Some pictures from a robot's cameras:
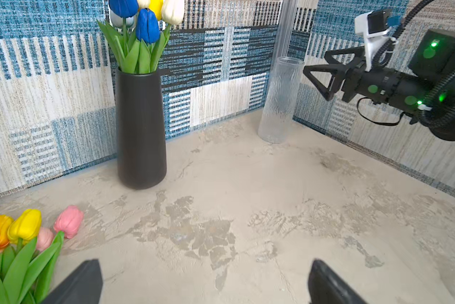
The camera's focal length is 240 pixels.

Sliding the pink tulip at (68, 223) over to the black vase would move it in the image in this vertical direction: up.
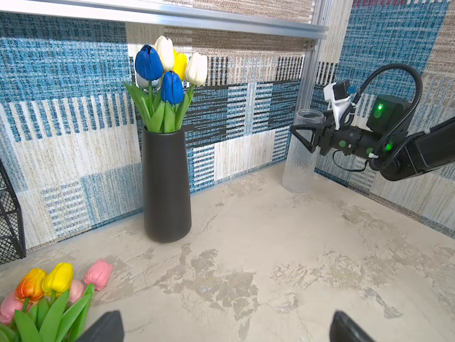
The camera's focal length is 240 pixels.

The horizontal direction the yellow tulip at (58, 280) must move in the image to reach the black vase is right.
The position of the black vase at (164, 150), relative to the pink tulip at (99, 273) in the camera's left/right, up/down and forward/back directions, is 3.9 inches to the right, 7.4 inches up and 0.8 inches forward.
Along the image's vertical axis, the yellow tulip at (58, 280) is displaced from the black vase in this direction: down.
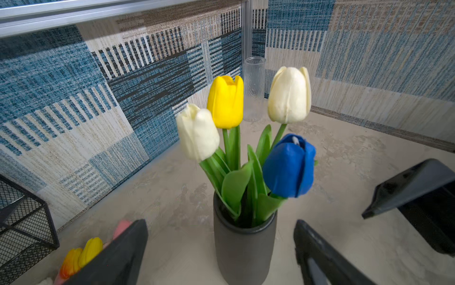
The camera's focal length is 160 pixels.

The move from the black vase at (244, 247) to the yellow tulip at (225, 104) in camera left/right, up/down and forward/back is 0.8 inches to the left, 5.2 inches up and 1.2 inches back.
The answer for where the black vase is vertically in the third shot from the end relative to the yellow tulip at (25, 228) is up.
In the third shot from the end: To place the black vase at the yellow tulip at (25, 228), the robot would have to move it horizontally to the left in the image.
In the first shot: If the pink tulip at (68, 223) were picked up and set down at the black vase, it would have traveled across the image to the right.
